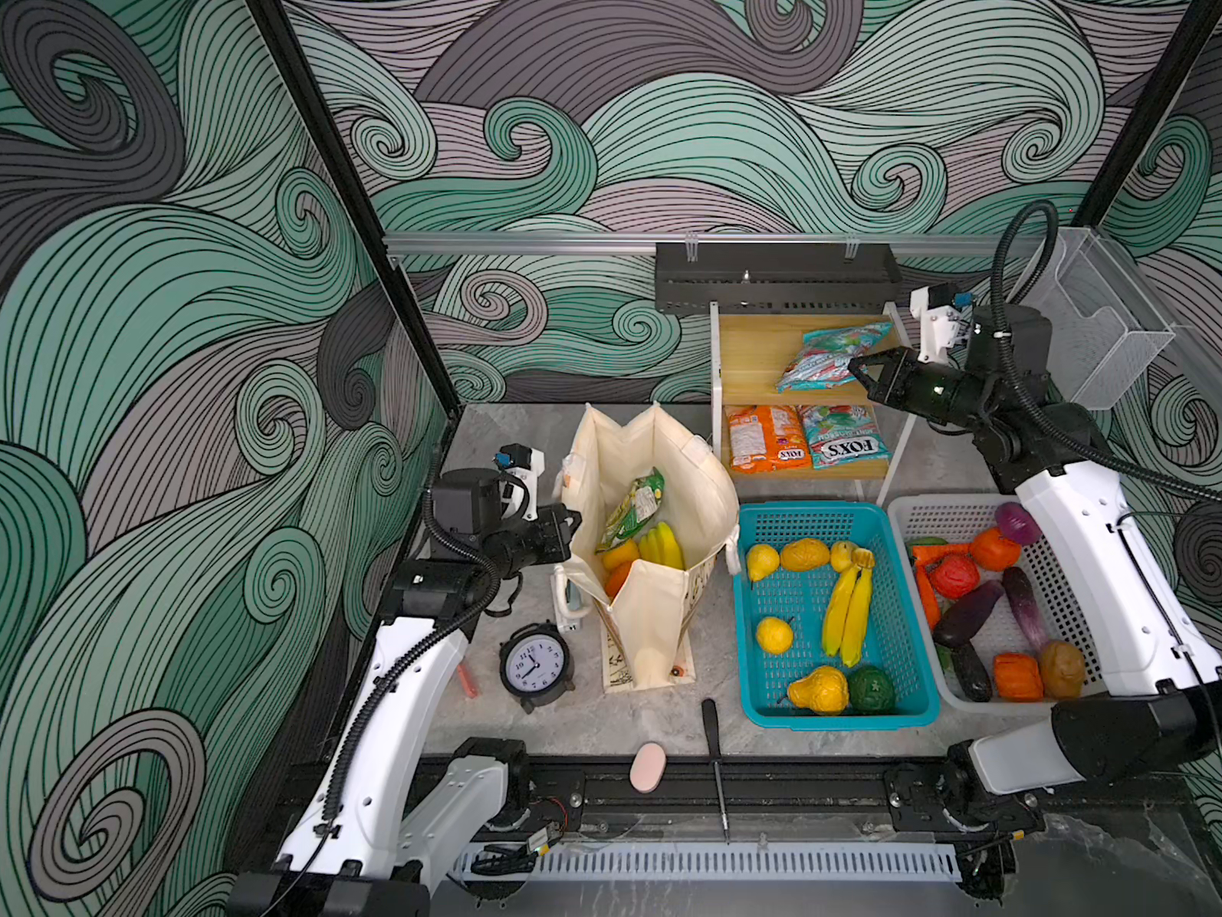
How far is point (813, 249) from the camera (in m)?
0.954
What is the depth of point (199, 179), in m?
0.639
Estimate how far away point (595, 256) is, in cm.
101.0
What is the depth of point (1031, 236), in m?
0.971
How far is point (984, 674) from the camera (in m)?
0.823
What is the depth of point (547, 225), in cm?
95.8
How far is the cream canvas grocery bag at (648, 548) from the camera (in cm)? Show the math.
Opposite edges: (648, 407), (648, 688)
True span ≈ 42.8 cm
Apparent span = 688 - 407 = 281 px
Focal length ≈ 560 px
Depth = focal length × true span / apparent span = 560 × 42.8 / 281 = 85.3 cm
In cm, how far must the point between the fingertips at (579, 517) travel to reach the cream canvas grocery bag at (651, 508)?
21.4
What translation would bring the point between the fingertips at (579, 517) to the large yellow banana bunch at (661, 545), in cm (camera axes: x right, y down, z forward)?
10.2, 6.6, 16.8
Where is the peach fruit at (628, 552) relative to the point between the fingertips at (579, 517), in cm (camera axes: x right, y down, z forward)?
4.6, 7.9, 17.8
